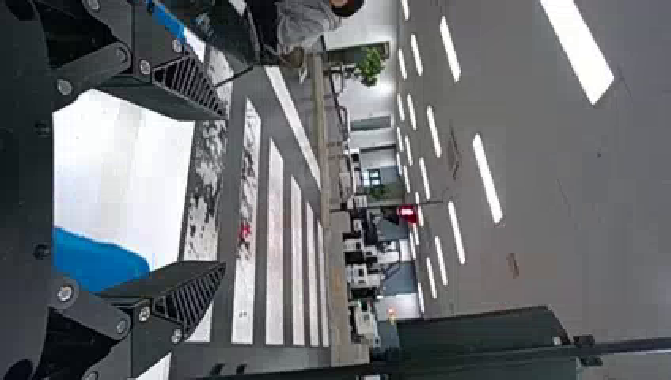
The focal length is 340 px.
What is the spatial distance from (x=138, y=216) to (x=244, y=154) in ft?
8.901

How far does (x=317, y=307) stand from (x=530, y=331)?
4454 millimetres

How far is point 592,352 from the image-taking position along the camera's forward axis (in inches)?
53.22

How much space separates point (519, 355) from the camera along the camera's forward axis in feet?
4.582

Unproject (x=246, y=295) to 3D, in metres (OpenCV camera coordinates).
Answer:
(-0.782, 0.882, 2.829)

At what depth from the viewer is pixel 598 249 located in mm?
2522

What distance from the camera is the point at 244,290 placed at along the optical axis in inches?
109.95

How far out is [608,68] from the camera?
2.166 metres

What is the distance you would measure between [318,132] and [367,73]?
86.83 inches

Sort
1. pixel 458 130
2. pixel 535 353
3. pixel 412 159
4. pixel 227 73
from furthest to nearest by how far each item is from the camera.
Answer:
pixel 412 159, pixel 458 130, pixel 227 73, pixel 535 353

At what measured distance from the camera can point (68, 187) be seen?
0.437 meters

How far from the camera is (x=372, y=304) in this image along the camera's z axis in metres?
9.806

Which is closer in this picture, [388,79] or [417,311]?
[388,79]

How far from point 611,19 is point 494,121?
2114mm

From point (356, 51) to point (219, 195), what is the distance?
22.994ft

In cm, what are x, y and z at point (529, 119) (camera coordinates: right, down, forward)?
(185.4, -67.9, 336.3)

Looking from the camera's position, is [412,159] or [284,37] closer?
[284,37]

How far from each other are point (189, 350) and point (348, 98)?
7713 millimetres

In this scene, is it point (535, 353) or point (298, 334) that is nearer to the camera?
point (535, 353)

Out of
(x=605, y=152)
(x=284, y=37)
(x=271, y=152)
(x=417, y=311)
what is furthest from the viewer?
(x=417, y=311)

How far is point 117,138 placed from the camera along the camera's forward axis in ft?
1.747

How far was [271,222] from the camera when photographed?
3.736 meters

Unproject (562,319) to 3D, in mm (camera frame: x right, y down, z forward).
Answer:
(2040, 1203, 3136)
